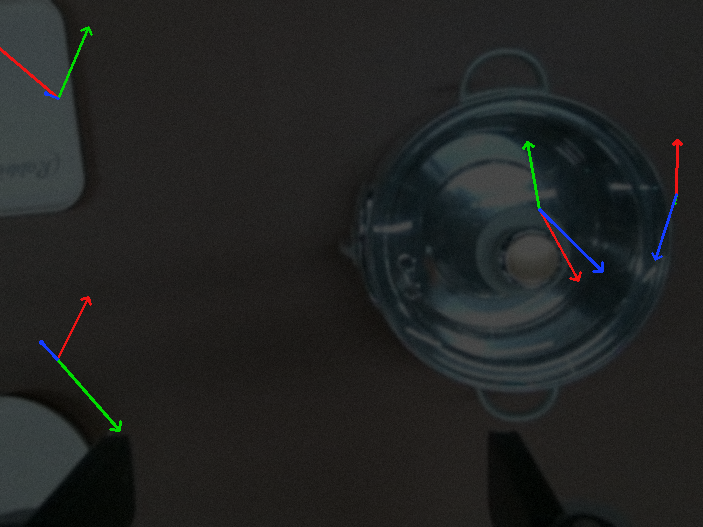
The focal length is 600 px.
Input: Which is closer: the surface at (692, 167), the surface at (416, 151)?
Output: The surface at (416, 151) sits closer.
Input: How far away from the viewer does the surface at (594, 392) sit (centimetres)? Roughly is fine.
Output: 63 centimeters from the camera.
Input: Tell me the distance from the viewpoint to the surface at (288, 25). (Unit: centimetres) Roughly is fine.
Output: The depth is 58 centimeters.
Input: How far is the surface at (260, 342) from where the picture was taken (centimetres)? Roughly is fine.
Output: 64 centimeters, roughly.
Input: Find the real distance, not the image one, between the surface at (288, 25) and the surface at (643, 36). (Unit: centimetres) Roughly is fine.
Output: approx 35 centimeters
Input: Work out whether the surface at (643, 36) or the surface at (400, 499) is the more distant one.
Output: My answer is the surface at (400, 499).
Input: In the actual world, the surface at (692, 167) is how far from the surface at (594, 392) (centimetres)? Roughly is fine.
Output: About 25 centimeters.
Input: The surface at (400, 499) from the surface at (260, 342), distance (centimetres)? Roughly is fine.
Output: 23 centimeters
